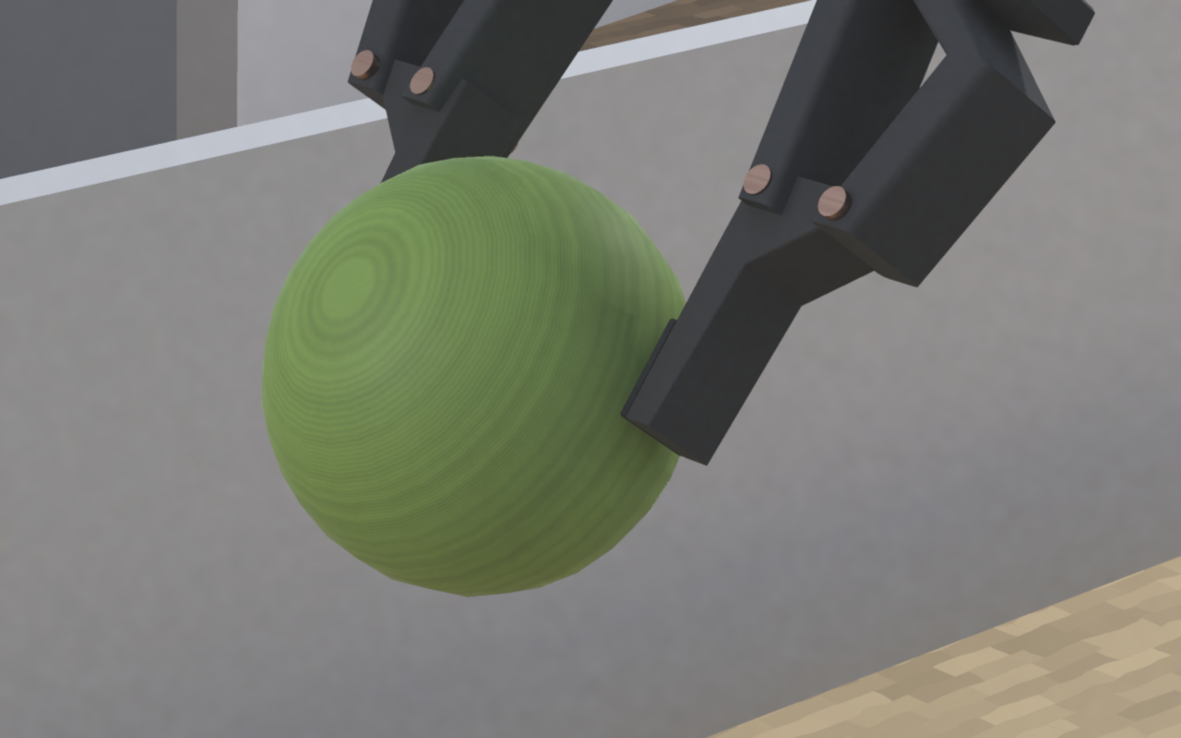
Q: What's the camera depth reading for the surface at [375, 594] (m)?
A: 1.31 m.
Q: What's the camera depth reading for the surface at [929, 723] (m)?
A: 1.33 m.
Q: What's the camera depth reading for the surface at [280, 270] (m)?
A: 1.25 m.
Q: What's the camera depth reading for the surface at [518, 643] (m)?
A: 1.37 m.
